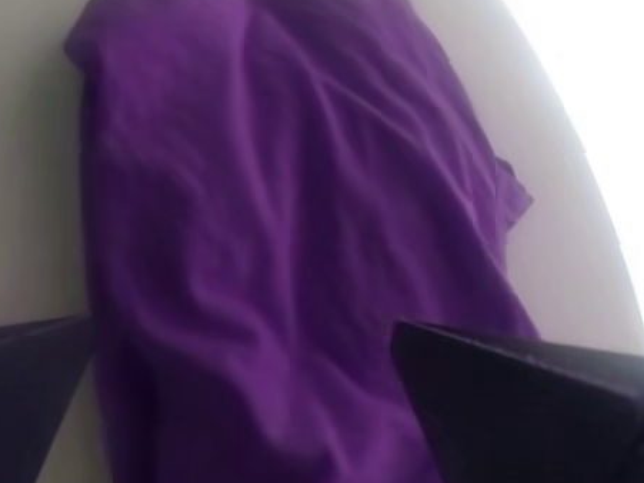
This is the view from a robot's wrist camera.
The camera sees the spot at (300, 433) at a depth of 13.1 cm.
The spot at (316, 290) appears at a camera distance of 15.7 cm.
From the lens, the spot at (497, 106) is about 31.2 cm away.
